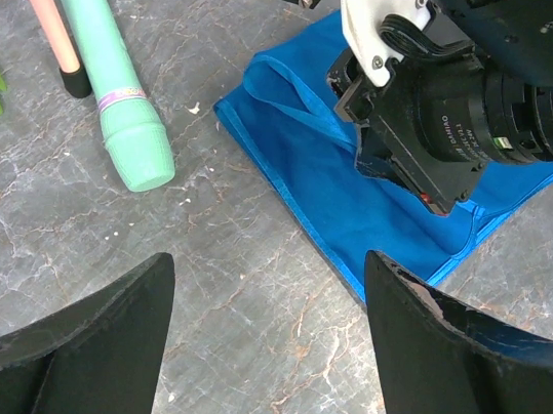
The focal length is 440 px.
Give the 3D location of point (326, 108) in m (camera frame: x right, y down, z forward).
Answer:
(0.037, -0.073, 0.328)

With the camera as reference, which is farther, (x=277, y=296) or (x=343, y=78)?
(x=277, y=296)

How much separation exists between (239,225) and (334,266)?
0.087 m

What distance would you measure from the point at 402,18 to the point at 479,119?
0.183 ft

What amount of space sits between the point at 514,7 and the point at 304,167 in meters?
0.271

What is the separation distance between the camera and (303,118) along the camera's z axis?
36.0cm

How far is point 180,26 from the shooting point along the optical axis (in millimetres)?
369

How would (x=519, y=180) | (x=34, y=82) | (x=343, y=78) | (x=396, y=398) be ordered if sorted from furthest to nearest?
(x=519, y=180) > (x=34, y=82) > (x=343, y=78) > (x=396, y=398)

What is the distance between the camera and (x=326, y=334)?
1.195ft

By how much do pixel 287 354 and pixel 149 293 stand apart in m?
0.260

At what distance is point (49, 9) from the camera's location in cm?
27.8

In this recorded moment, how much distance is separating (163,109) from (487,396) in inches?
13.24

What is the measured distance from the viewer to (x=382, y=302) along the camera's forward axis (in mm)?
125

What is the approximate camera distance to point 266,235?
0.364m

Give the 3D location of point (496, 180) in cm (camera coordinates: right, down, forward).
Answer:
(20.0, -2.4, 40.3)

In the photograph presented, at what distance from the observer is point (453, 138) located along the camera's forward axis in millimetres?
195

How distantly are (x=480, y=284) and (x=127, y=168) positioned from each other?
315 millimetres

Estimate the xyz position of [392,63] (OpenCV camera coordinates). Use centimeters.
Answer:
(5.2, -6.4, 19.8)

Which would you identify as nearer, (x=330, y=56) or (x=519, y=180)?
(x=330, y=56)

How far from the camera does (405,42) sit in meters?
0.195

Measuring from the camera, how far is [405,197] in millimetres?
385

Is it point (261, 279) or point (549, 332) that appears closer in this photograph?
point (261, 279)

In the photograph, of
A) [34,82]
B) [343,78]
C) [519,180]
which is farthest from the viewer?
[519,180]
